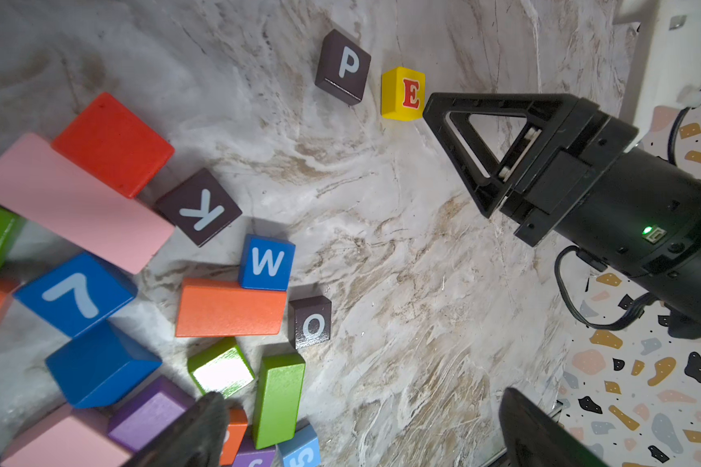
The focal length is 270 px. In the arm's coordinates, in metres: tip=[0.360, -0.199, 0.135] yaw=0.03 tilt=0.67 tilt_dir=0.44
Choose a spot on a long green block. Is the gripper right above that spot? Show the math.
Long green block: pixel (279, 385)
Spot straight below the gripper: (268, 301)
Error right in the image ~ 0.004 m
Error up in the image ~ -0.061 m
Image right, in the arm's axes = (cos(yaw), sin(yaw)) = (cos(0.03), sin(0.03)) = (1.000, 0.030)
Image up, in the arm's axes = (-sin(yaw), cos(yaw)) = (-0.030, 1.000)
Move = error right * image right + error up * image up = 0.004 * (1.000, 0.030) + (-0.061) * (-0.030, 1.000) = (0.006, -0.061) m
Target = tip + move = (0.360, -0.199) + (0.006, -0.061) = (0.366, -0.260) m
Distance to move = sqrt(0.006**2 + (-0.061)**2) = 0.061 m
Lined up (within 0.02 m)? 0.061 >= 0.02, so no
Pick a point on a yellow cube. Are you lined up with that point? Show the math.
Yellow cube: pixel (401, 81)
Spot straight below the gripper: (268, 301)
Error right in the image ~ 0.102 m
Error up in the image ~ 0.138 m
Image right, in the arm's axes = (cos(yaw), sin(yaw)) = (cos(0.03), sin(0.03)) = (1.000, 0.030)
Image up, in the arm's axes = (-sin(yaw), cos(yaw)) = (-0.030, 1.000)
Move = error right * image right + error up * image up = 0.102 * (1.000, 0.030) + 0.138 * (-0.030, 1.000) = (0.098, 0.141) m
Target = tip + move = (0.360, -0.199) + (0.098, 0.141) = (0.458, -0.058) m
Distance to move = sqrt(0.098**2 + 0.141**2) = 0.172 m
Lined up (within 0.02 m)? 0.172 >= 0.02, so no
